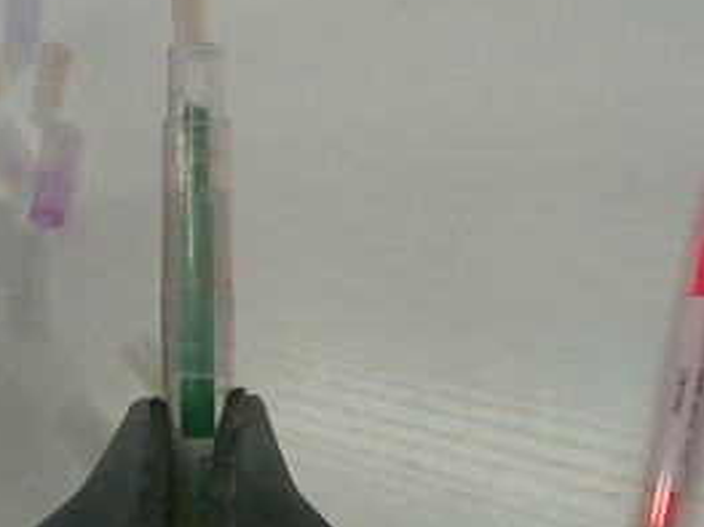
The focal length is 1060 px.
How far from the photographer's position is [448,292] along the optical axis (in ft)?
1.001

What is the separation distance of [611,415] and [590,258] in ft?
0.142

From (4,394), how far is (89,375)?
3.8cm

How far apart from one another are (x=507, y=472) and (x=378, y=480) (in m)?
0.036

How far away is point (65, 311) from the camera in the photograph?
1.193ft

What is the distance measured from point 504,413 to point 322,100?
12.2 centimetres

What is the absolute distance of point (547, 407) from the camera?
28.2cm

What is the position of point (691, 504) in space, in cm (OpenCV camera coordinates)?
(8.0, 5.7, 25.9)

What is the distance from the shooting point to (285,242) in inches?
13.15

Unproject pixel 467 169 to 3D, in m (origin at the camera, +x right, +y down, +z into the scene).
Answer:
(0.033, -0.027, 0.316)

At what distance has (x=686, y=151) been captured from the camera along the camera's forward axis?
0.290 metres

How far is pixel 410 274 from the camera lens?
312 millimetres

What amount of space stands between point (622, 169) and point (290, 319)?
0.105 m

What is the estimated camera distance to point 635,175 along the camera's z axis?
0.294 meters

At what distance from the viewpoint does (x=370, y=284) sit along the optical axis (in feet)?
1.038

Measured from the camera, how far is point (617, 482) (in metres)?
0.268

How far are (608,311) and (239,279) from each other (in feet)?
0.380

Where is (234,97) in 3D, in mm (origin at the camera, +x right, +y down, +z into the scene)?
(-41, -57, 363)
